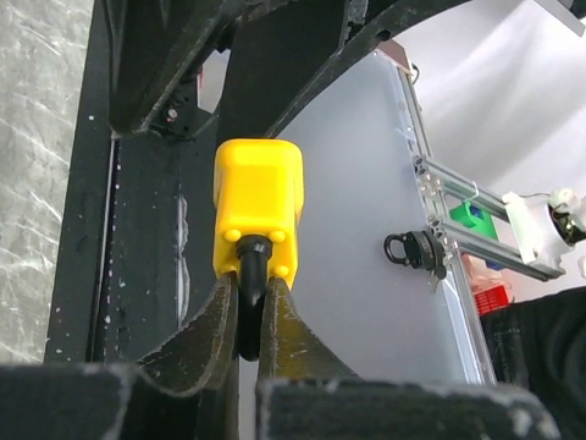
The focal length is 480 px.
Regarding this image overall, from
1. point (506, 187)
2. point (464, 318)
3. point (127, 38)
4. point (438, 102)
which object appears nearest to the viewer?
point (127, 38)

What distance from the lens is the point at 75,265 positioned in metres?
0.370

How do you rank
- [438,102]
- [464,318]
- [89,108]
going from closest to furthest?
[89,108] < [464,318] < [438,102]

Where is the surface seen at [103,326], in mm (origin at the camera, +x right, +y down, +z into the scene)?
(-146, 82, 361)

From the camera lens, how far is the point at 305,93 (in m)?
0.178

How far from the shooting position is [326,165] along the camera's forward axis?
647 millimetres

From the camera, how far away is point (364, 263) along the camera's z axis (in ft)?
1.997

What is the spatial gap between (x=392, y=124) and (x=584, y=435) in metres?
0.599

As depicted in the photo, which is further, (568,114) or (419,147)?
(568,114)

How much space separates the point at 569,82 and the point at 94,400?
1.461m

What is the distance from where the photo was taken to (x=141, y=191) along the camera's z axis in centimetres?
43.5

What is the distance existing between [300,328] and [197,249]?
0.358 meters

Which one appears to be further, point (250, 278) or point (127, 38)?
point (127, 38)

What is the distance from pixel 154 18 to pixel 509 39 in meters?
1.125

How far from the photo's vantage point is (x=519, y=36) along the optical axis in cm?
107.5

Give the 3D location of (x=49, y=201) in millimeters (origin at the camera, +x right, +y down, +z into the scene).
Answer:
(-195, -15, 375)

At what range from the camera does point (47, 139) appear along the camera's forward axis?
39.6 centimetres

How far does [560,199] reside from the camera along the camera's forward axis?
2.926ft

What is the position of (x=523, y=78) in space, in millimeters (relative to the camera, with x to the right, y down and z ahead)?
(571, -350, 1206)

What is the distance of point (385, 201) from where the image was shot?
27.90 inches

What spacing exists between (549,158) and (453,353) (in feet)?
3.739

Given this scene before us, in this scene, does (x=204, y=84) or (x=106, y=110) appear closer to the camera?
(x=106, y=110)

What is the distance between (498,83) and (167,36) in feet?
4.022
